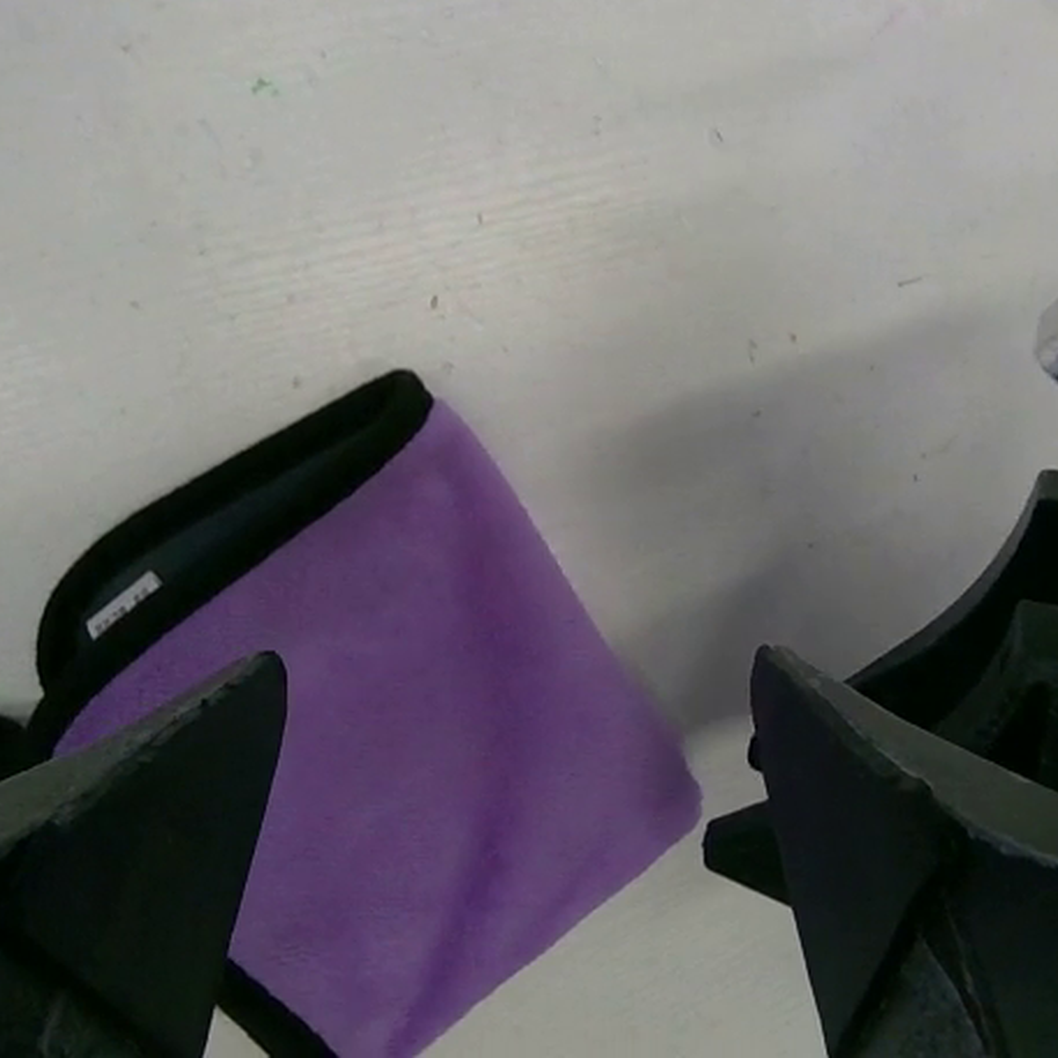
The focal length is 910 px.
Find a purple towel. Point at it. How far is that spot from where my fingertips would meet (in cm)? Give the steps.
Where the fingertips would meet: at (520, 659), depth ≈ 14.8 cm
Purple towel: at (480, 779), depth ≈ 26.1 cm
Forward = object depth - fingertip depth = 26.1 - 14.8 = 11.3 cm
Right of the fingertips ≈ -1.8 cm
Down from the fingertips ≈ 5.3 cm
Distance = √(forward² + right² + down²) = √(11.3² + (-1.8)² + 5.3²) = 12.6 cm
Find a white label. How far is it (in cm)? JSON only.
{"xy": [147, 584], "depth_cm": 23.2}
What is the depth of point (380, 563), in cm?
24.9
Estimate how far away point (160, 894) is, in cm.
9.9
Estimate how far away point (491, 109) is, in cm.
25.2
